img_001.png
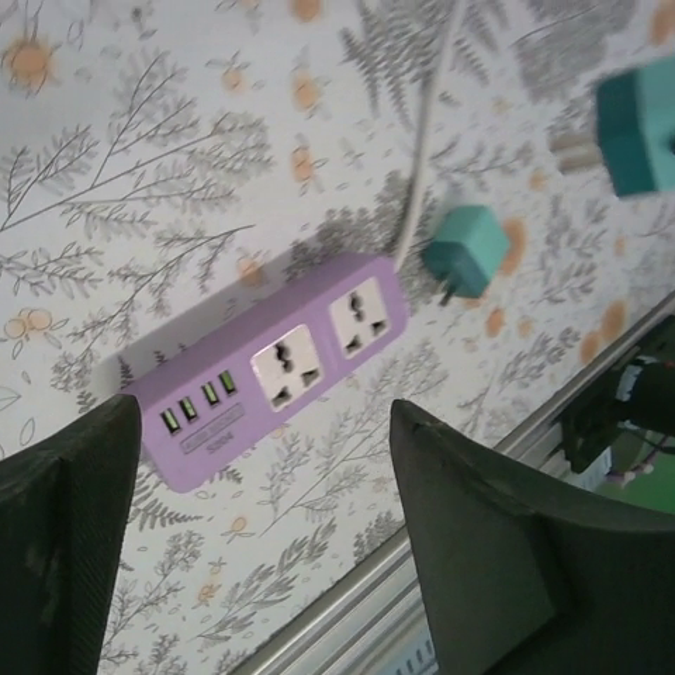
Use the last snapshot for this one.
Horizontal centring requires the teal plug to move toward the left.
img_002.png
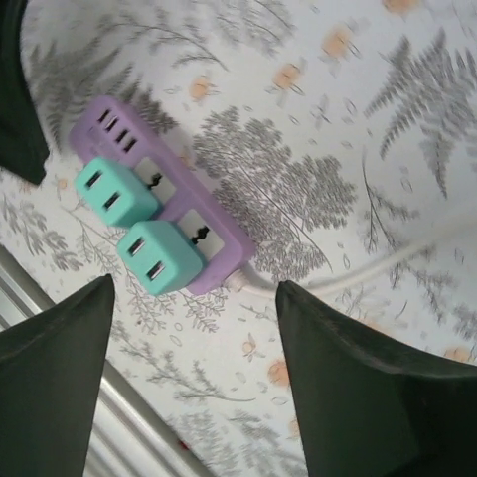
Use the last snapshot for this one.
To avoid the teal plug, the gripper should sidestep right.
